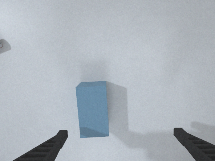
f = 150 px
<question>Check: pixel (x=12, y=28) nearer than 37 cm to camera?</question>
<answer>yes</answer>
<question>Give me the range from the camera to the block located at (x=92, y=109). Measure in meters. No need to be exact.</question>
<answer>0.18</answer>
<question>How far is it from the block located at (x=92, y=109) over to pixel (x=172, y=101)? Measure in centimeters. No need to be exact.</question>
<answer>11</answer>
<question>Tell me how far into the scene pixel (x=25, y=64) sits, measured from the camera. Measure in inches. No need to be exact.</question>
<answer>8</answer>
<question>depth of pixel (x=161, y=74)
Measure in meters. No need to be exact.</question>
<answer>0.20</answer>
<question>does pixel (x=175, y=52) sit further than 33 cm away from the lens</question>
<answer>no</answer>
